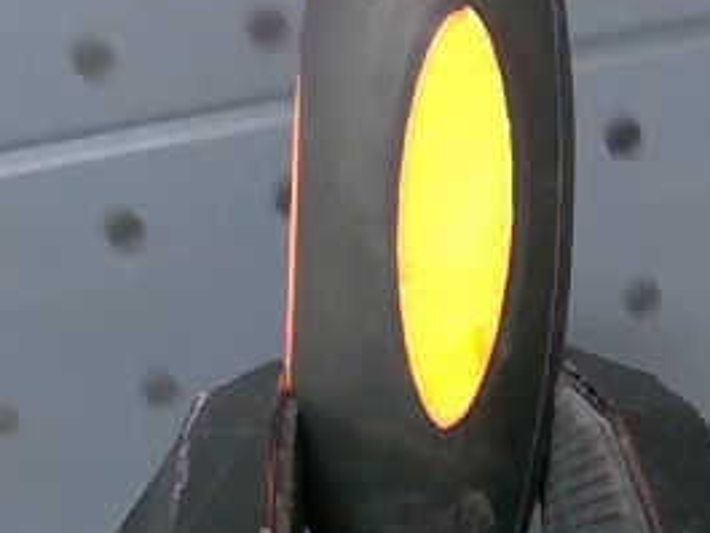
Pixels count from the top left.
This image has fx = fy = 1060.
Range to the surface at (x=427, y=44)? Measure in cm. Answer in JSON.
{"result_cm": 8.4}
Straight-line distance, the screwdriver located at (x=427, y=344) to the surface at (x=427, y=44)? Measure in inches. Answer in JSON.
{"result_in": 0.9}
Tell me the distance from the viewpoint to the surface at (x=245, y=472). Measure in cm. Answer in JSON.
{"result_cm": 7.6}
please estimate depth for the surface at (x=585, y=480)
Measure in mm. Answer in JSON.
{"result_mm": 82}
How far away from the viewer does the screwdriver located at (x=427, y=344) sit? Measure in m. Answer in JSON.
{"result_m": 0.084}
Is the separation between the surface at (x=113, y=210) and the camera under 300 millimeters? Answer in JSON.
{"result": true}
